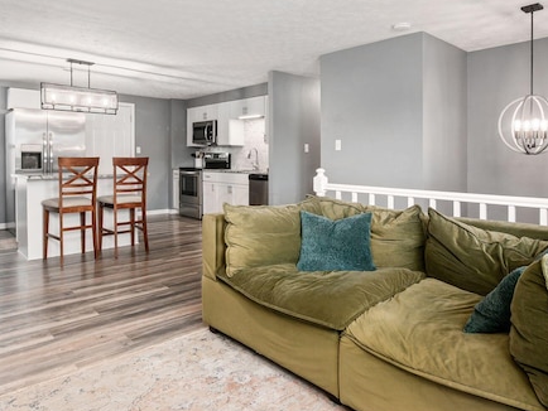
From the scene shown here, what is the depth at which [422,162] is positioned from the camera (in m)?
4.40

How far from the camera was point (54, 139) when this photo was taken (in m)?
7.05

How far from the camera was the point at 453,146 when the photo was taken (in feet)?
16.3

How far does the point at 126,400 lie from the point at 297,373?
2.74 ft

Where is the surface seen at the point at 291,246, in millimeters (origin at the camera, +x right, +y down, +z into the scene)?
(111, 267, 2842)

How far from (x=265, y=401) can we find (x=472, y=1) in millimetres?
3417

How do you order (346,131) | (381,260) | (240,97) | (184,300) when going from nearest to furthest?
(381,260) → (184,300) → (346,131) → (240,97)

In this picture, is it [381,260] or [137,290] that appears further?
[137,290]

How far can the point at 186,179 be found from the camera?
27.5 feet

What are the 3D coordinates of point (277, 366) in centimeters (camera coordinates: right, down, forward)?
(2, 89, 243)

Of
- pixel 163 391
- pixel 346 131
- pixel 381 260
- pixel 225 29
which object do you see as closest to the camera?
pixel 163 391

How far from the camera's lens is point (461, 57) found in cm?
506

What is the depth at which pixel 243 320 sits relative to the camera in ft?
8.42

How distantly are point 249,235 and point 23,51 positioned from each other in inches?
160

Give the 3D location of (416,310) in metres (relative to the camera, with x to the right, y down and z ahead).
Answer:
(0.62, 0.46, 1.91)

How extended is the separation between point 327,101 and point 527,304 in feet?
13.7

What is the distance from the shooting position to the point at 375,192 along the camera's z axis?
3728 mm

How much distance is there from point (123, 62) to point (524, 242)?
513 centimetres

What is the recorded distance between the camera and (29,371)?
236 centimetres

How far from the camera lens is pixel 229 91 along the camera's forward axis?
8009mm

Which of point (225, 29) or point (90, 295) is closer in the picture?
point (90, 295)

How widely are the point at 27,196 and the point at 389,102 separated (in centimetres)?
414
